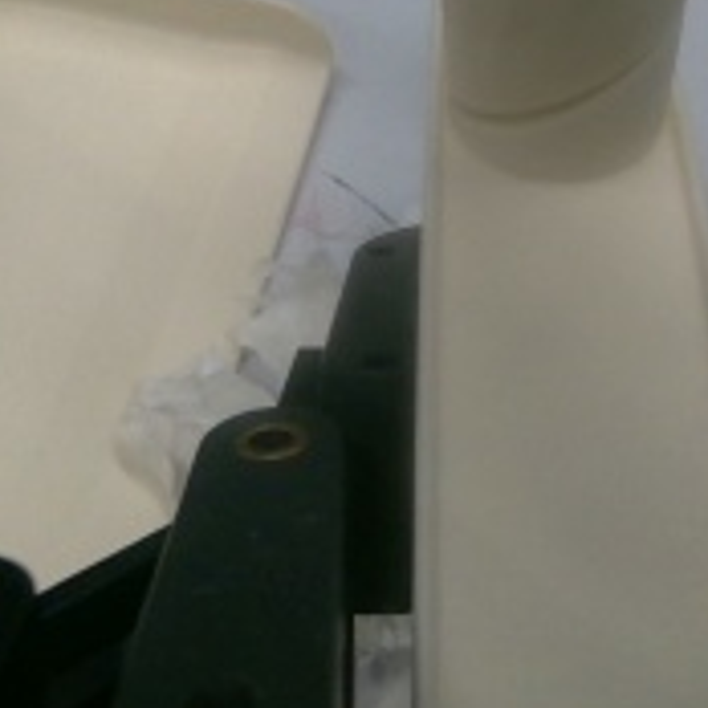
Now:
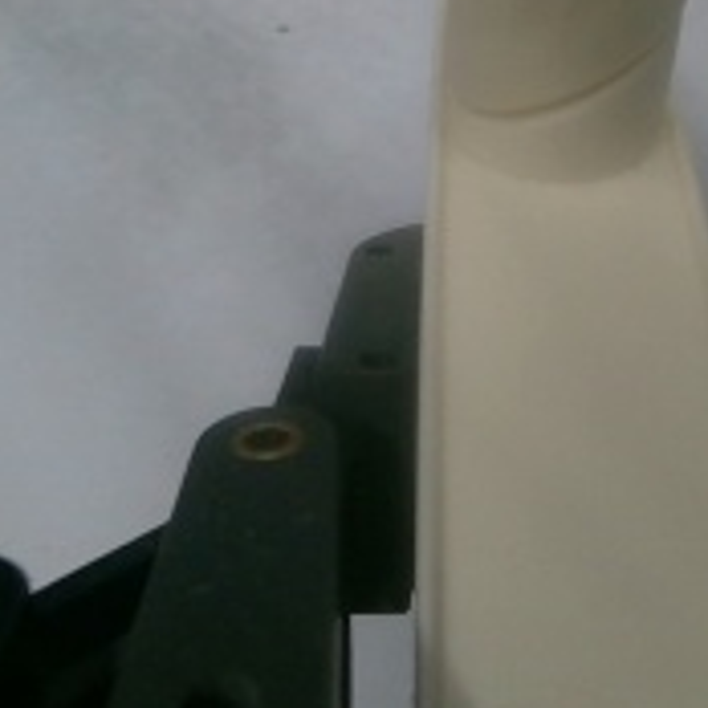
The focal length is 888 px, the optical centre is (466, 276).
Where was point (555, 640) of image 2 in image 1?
moved
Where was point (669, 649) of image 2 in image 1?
moved
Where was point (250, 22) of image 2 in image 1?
hidden
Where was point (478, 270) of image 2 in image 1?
moved
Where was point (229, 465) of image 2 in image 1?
on the gripper
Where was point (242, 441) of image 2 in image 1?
on the gripper
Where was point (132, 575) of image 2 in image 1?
on the gripper
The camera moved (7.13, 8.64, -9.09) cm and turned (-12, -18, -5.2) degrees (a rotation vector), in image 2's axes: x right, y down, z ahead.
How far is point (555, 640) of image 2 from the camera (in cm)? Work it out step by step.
In image 1: it moved, so can't triangulate
Estimated depth ≈ 6.4 cm
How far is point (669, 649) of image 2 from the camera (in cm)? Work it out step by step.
In image 1: it moved, so can't triangulate
Estimated depth ≈ 6.4 cm
